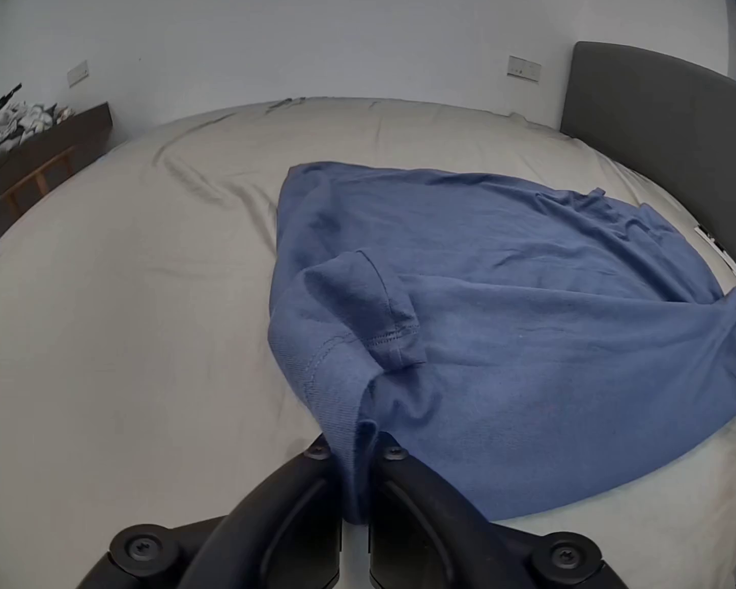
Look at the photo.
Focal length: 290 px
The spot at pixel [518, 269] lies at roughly 0.220 m from the camera.
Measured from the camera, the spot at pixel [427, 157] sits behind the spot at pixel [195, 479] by 0.327 m.
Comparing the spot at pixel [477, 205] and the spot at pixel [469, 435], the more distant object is the spot at pixel [477, 205].
